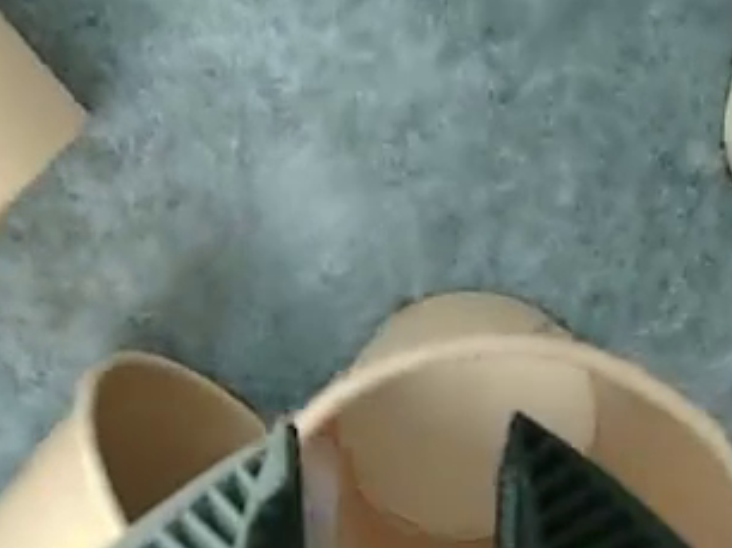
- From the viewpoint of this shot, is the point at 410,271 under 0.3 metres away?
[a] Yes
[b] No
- a
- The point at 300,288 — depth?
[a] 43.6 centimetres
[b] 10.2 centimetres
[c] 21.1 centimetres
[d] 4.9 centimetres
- c
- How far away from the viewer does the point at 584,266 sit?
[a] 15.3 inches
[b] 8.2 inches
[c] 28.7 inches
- b
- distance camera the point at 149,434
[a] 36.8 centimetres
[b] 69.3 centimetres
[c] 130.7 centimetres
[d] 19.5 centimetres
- d
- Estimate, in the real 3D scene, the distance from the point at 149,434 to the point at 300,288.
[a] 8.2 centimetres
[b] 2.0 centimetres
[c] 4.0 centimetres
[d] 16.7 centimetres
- c
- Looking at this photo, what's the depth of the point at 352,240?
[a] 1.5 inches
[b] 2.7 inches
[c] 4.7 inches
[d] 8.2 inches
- d
